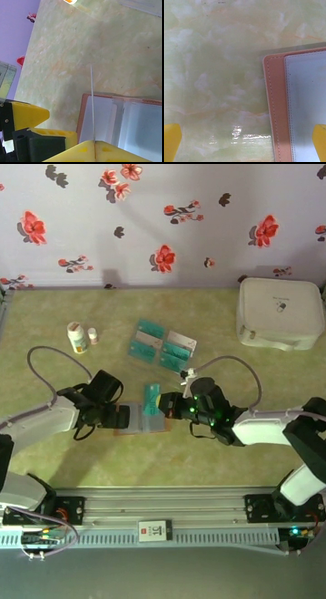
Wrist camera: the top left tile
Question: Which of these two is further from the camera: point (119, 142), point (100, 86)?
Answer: point (100, 86)

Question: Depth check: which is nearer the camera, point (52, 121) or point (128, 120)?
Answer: point (128, 120)

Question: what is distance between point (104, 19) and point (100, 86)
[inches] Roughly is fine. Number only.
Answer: 4

